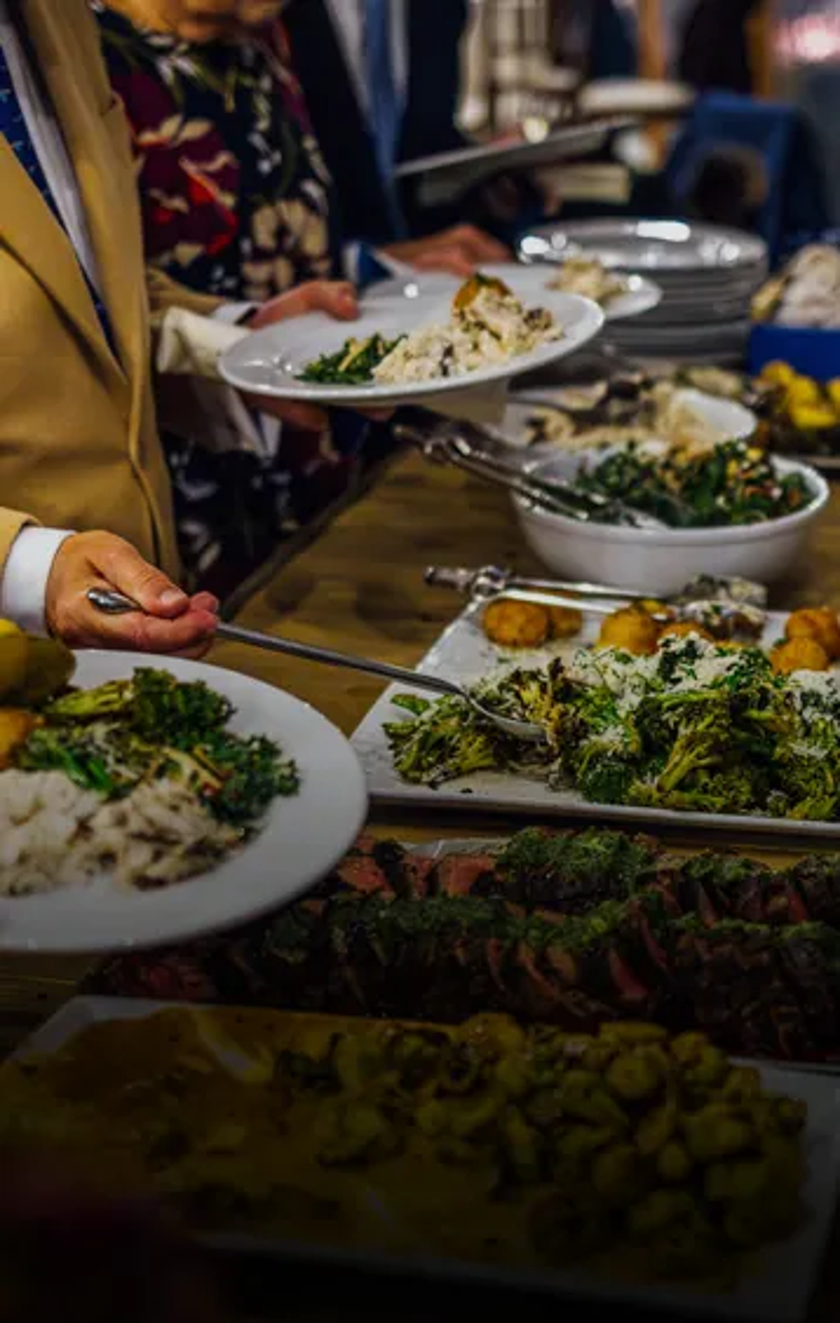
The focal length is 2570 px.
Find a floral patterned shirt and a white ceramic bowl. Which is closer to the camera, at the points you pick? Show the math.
Floral patterned shirt: at (235, 252), depth ≈ 235.5 cm
White ceramic bowl: at (665, 545), depth ≈ 196.9 cm
Compare the depths: 196.9 < 235.5
Closer to the camera: white ceramic bowl
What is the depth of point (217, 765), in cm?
143.3
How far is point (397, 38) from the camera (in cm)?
309.1
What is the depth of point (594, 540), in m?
1.993
